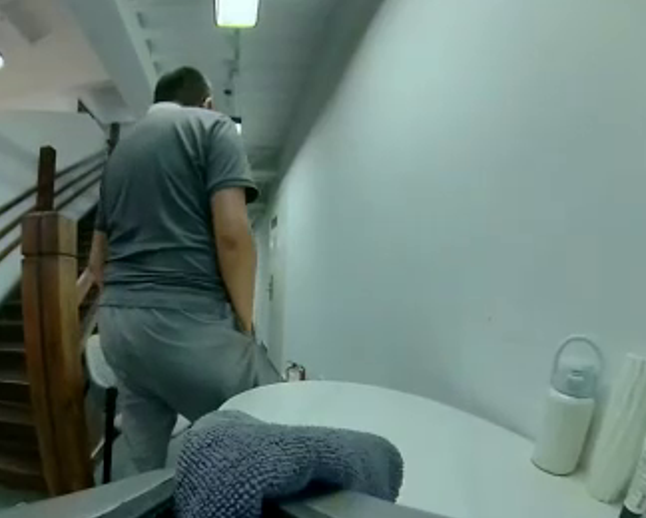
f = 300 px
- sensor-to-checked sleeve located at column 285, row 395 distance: no checked sleeve visible
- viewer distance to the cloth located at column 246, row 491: 0.06 meters
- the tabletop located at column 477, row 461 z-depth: 0.45 meters
